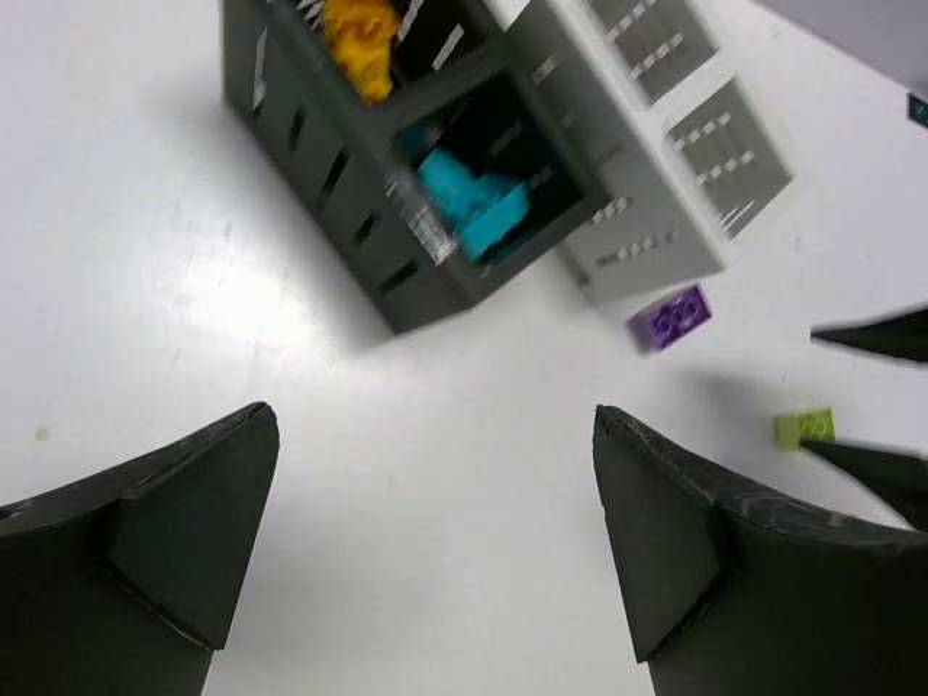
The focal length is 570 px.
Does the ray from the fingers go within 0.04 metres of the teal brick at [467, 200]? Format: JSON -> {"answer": false}
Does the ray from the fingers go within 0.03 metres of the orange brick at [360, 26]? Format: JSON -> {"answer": false}
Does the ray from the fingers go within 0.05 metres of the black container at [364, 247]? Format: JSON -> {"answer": false}
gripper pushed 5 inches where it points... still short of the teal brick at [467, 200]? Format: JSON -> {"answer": true}
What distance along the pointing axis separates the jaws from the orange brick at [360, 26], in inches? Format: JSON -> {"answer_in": 9.6}
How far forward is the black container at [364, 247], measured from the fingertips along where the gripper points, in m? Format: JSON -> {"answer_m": 0.172}
